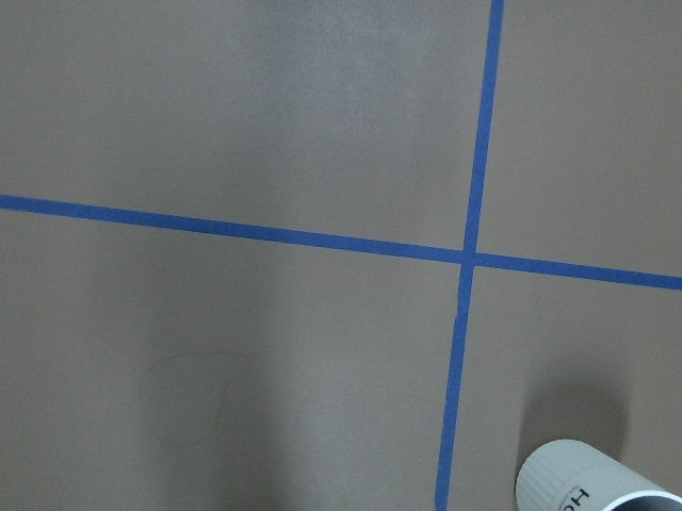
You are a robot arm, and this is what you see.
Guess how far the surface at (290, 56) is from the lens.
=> 358mm
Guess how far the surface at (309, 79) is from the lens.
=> 359mm
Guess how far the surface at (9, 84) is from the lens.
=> 347mm
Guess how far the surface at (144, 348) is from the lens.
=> 351mm
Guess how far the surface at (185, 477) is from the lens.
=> 352mm
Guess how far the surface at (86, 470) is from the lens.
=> 348mm
